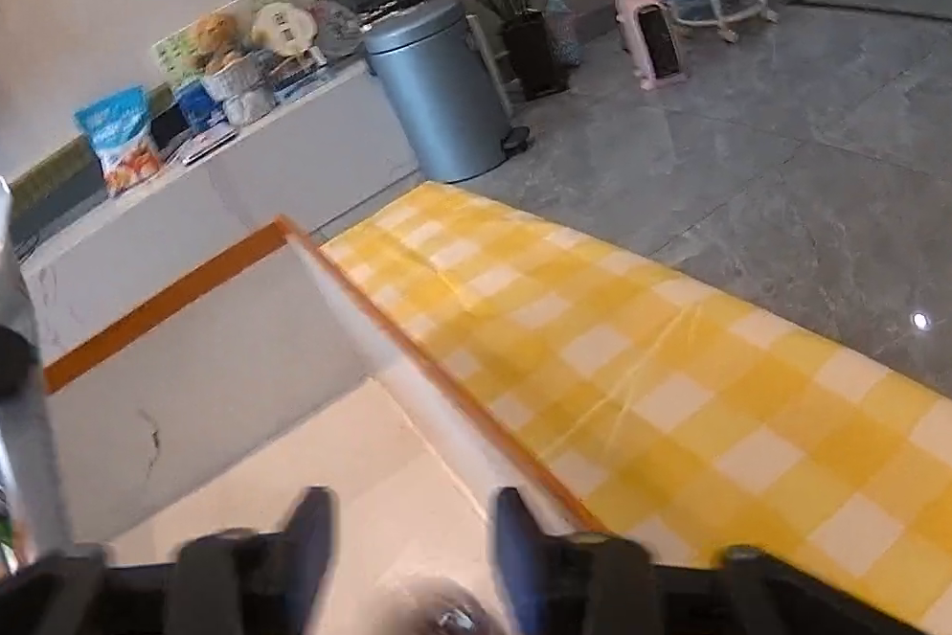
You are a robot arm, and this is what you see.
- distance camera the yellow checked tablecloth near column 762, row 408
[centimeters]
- ~27.8 centimeters
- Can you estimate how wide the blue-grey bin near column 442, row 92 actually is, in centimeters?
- ~22.5 centimeters
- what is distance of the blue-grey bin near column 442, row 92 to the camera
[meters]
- ~1.480 meters
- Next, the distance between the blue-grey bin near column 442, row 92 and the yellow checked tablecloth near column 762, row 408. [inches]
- ~52.1 inches
